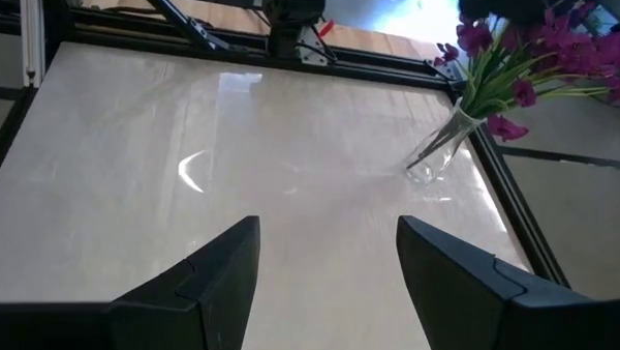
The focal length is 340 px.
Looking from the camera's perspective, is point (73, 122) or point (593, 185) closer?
point (73, 122)

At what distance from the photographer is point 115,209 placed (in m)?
0.40

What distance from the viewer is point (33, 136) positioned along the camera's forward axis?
1.415ft

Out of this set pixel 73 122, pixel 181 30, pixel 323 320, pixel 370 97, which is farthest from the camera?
pixel 370 97

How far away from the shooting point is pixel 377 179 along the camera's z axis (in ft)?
1.77

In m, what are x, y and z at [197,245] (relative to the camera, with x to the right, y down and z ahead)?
(-0.137, 0.086, 0.403)

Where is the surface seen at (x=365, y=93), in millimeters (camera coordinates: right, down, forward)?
(109, -160, 662)

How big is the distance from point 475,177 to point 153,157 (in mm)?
535

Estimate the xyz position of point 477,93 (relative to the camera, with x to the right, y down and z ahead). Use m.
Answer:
(0.214, -0.104, 0.428)

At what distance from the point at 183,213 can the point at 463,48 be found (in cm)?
38.8

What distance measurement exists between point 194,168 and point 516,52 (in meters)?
0.42

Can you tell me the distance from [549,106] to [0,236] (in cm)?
309.9

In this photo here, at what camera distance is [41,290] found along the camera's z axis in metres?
0.34

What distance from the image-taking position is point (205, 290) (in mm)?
60

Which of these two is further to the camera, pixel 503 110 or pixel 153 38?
pixel 153 38

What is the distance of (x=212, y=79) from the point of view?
0.58 metres

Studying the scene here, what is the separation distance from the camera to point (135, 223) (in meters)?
0.40

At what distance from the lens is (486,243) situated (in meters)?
0.52

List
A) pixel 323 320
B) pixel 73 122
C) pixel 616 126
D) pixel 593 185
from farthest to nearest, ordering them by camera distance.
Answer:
pixel 616 126, pixel 593 185, pixel 73 122, pixel 323 320

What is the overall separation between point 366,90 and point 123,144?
445 mm

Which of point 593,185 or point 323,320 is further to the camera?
point 593,185

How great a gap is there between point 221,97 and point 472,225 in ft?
1.50

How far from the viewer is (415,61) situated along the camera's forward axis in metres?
0.72
